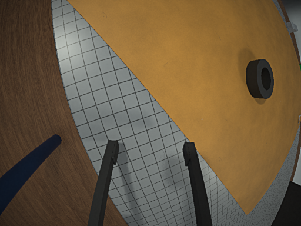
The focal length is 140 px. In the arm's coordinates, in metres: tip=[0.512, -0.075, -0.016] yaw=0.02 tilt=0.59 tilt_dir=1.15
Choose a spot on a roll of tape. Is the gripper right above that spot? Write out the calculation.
Roll of tape: pixel (256, 80)
Where the gripper would land: (145, 139)
Error right in the image ≈ 0.135 m
Error up in the image ≈ 0.066 m
Image right, in the arm's axes = (cos(yaw), sin(yaw)) = (cos(0.02), sin(0.02)) = (1.000, 0.020)
Image up, in the arm's axes = (-sin(yaw), cos(yaw)) = (-0.020, 1.000)
Move = error right × image right + error up × image up = 0.135 × (1.000, 0.020) + 0.066 × (-0.020, 1.000) = (0.134, 0.069) m
Target = tip + move = (0.512, -0.075) + (0.134, 0.069) = (0.646, -0.006) m
Distance to move = √(0.134² + 0.069²) = 0.151 m
Lined up (within 0.02 m)? 0.151 ≥ 0.02, so no
